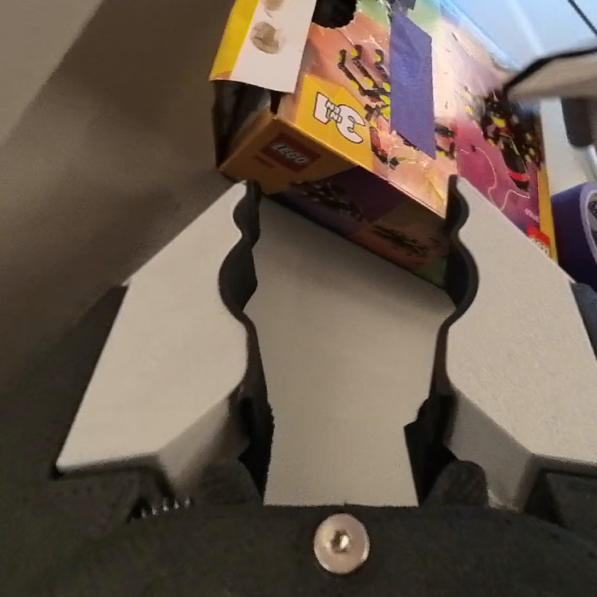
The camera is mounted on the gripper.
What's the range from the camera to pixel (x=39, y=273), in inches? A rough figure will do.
5
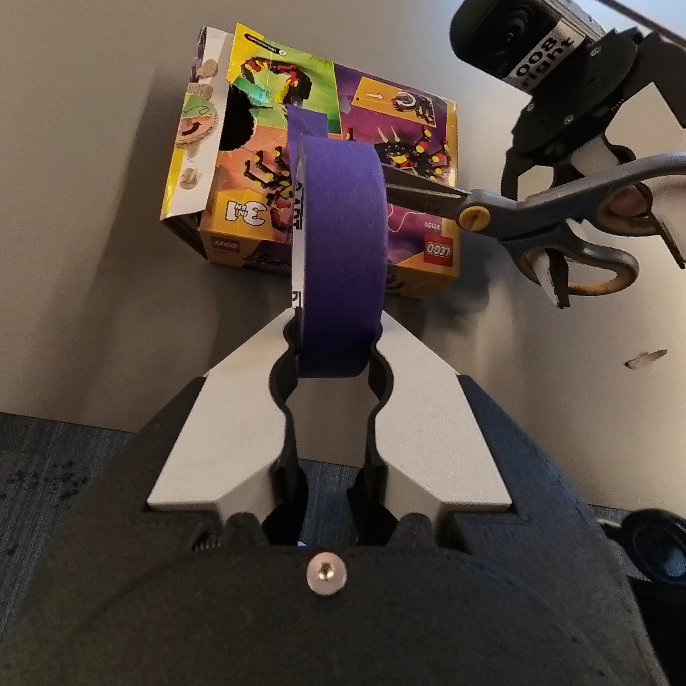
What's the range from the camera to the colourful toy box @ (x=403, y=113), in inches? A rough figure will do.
9
